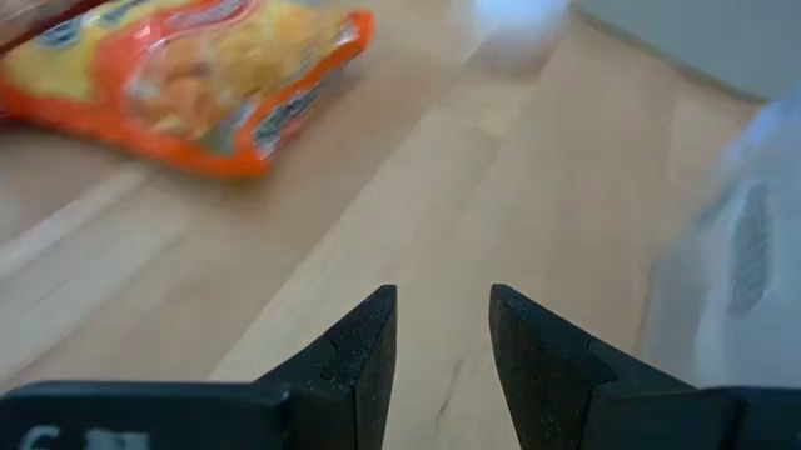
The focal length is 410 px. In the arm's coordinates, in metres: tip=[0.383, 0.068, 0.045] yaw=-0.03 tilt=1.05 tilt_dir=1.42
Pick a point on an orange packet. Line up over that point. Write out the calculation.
Orange packet: pixel (188, 75)
Spot straight below the gripper: (404, 368)
Offset right in the image ~ -0.096 m
Offset up in the image ~ 0.093 m
Image right, in the arm's axes = (cos(yaw), sin(yaw)) = (cos(-0.03), sin(-0.03)) = (1.000, -0.030)
Image up, in the arm's axes = (-sin(yaw), cos(yaw)) = (0.030, 1.000)
Move = offset right * image right + offset up * image up = -0.096 * (1.000, -0.030) + 0.093 * (0.030, 1.000) = (-0.093, 0.096) m
New position = tip + move = (0.383, 0.068) + (-0.093, 0.096) = (0.290, 0.164) m
Distance to move = sqrt((-0.093)**2 + 0.096**2) = 0.134 m
Lined up to begin with (within 0.02 m)? 0.134 >= 0.02, so no
